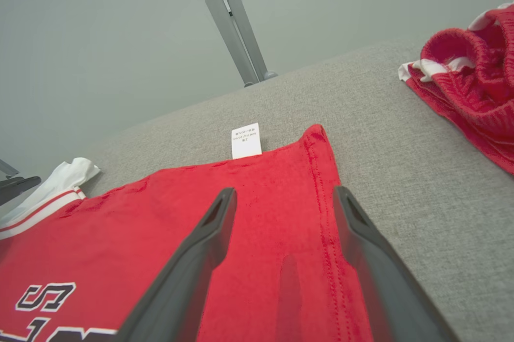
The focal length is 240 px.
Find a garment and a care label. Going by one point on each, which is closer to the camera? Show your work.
Garment: at (497, 74), depth ≈ 15.4 cm
Care label: at (246, 134), depth ≈ 21.6 cm
Comparison: 15.4 < 21.6
Closer to the camera: garment
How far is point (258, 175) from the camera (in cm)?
19.6
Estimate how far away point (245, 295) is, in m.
0.139
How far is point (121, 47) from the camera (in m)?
0.588
